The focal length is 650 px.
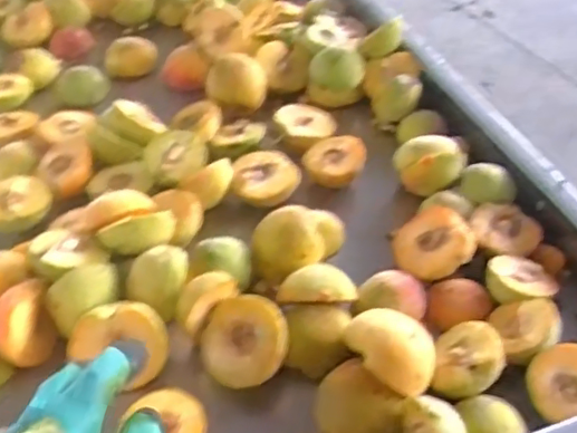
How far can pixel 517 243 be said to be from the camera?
0.567 metres

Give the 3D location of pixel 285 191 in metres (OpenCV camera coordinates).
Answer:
(-0.003, -0.024, 0.627)

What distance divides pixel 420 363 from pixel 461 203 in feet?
0.630

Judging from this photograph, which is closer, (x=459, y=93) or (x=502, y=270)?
(x=502, y=270)

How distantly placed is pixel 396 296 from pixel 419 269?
4.6cm

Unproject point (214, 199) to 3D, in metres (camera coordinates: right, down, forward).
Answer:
(-0.069, -0.016, 0.614)

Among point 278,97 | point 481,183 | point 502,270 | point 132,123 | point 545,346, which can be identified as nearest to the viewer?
point 545,346

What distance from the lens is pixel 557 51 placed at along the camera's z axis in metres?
1.754

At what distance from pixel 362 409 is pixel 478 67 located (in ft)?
4.426

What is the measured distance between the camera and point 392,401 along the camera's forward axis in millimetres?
455

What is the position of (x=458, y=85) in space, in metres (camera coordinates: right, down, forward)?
(0.186, -0.144, 0.710)

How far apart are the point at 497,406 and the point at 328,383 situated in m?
0.121

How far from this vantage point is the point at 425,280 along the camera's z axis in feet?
1.827

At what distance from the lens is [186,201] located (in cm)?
58.6

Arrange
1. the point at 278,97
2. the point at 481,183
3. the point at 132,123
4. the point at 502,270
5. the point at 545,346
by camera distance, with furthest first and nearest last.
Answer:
the point at 278,97
the point at 132,123
the point at 481,183
the point at 502,270
the point at 545,346

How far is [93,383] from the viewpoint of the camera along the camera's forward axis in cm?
37.7

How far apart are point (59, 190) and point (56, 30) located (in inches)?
13.98

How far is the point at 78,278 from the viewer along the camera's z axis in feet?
1.666

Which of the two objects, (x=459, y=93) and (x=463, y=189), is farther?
(x=459, y=93)

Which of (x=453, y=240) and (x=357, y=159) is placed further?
(x=357, y=159)

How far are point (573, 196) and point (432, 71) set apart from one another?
0.240m

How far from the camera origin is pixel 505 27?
1.824 m

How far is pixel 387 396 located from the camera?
457 millimetres
